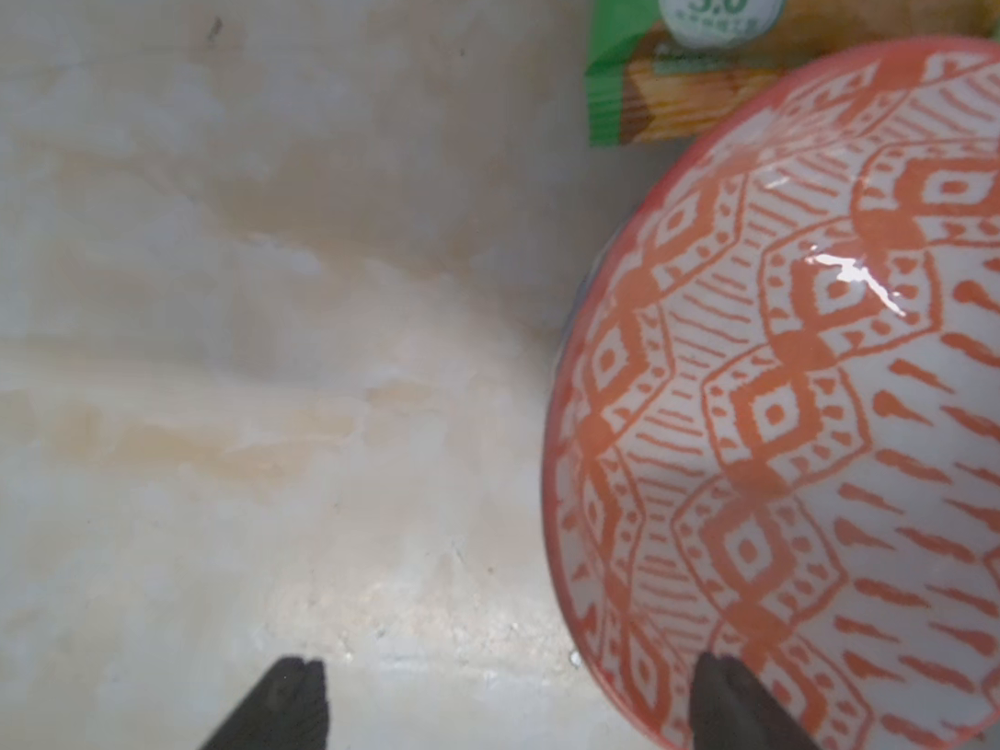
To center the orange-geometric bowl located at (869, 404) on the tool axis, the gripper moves 87mm to the right and 9mm up.
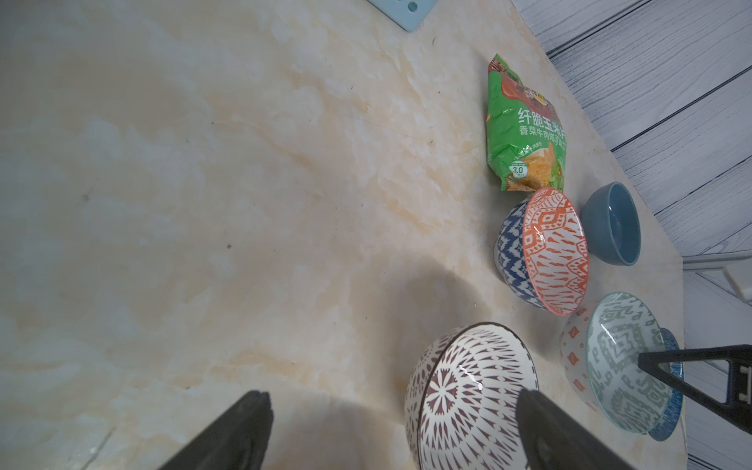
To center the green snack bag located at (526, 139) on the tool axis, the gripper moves 151mm to the right and 55mm up.
